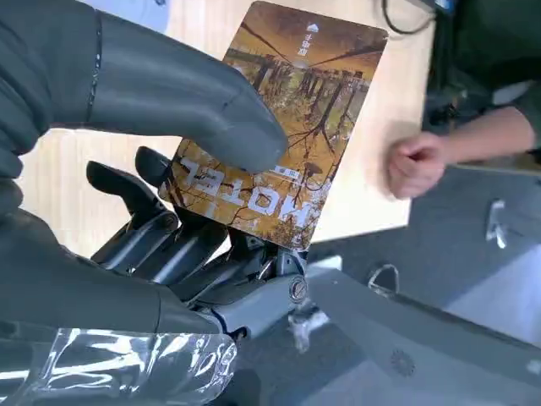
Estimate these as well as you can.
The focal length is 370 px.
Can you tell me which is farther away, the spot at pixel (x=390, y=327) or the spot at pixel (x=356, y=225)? I think the spot at pixel (x=390, y=327).
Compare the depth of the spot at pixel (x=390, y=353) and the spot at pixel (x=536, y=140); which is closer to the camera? The spot at pixel (x=536, y=140).
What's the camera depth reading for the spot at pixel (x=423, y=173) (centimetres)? About 51.5 centimeters.
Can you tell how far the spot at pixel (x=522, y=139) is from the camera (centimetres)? It's roughly 60.4 centimeters from the lens.
